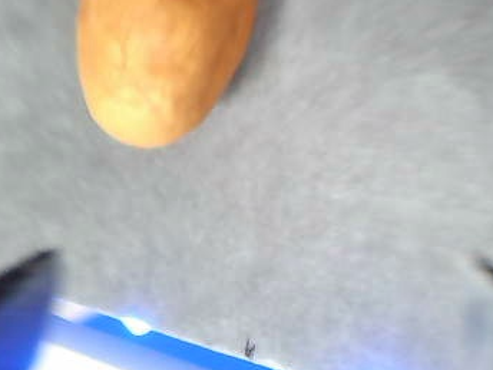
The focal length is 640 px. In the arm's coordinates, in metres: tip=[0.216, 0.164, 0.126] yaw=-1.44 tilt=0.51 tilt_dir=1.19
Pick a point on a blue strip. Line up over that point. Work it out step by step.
Blue strip: pixel (235, 367)
Spot straight below the gripper: (407, 176)
Error right in the picture ≈ -0.075 m
Error up in the picture ≈ -0.095 m
Picture right, in the arm's axes = (cos(yaw), sin(yaw)) = (cos(-1.44), sin(-1.44)) = (0.130, -0.991)
Picture up, in the arm's axes = (-sin(yaw), cos(yaw)) = (0.991, 0.130)
Move = error right × picture right + error up × picture up = -0.075 × (0.130, -0.991) + (-0.095) × (0.991, 0.130) = (-0.104, 0.062) m
Target = tip + move = (0.216, 0.164) + (-0.104, 0.062) = (0.112, 0.226) m
Length of the move = √((-0.104)² + 0.062²) = 0.121 m
Lined up before the move (within 0.02 m)? 0.121 ≥ 0.02, so no
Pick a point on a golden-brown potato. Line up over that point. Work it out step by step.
Golden-brown potato: pixel (168, 12)
Spot straight below the gripper: (407, 176)
Error right in the picture ≈ -0.068 m
Error up in the picture ≈ 0.057 m
Picture right, in the arm's axes = (cos(yaw), sin(yaw)) = (cos(-1.44), sin(-1.44)) = (0.130, -0.991)
Picture up, in the arm's axes = (-sin(yaw), cos(yaw)) = (0.991, 0.130)
Move = error right × picture right + error up × picture up = -0.068 × (0.130, -0.991) + 0.057 × (0.991, 0.130) = (0.048, 0.075) m
Target = tip + move = (0.216, 0.164) + (0.048, 0.075) = (0.264, 0.239) m
Length of the move = √(0.048² + 0.075²) = 0.089 m
Lined up before the move (within 0.02 m)? 0.089 ≥ 0.02, so no
